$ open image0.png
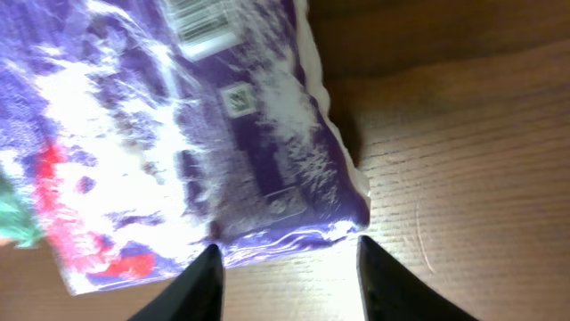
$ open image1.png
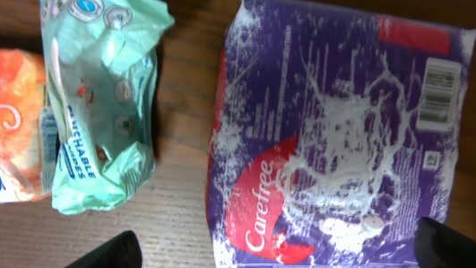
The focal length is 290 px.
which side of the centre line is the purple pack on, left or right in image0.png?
left
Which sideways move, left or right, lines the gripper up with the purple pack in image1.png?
right
